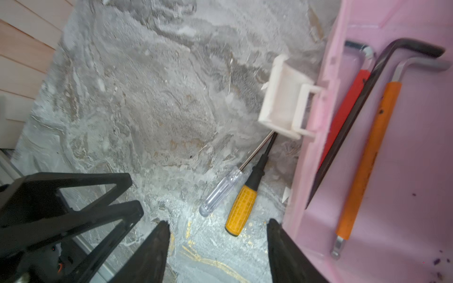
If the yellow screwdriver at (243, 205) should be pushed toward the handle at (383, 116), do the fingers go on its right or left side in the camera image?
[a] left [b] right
a
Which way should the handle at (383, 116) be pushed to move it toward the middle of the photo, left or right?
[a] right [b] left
b
